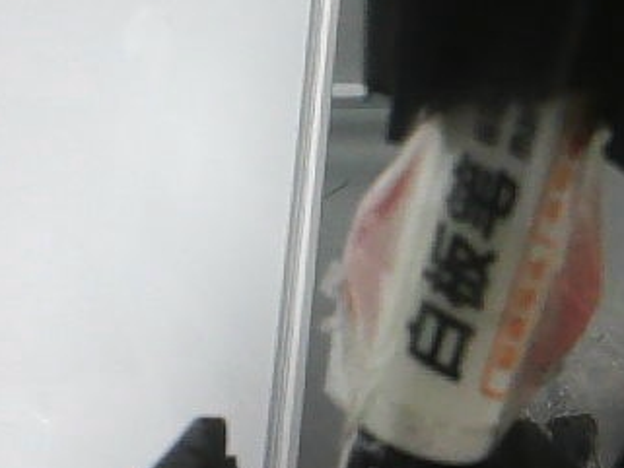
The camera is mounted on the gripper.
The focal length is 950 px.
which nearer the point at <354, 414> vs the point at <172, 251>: the point at <354, 414>
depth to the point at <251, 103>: 0.414 m
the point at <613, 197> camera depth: 1.160 m
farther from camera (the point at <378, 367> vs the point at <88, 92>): the point at <88, 92>
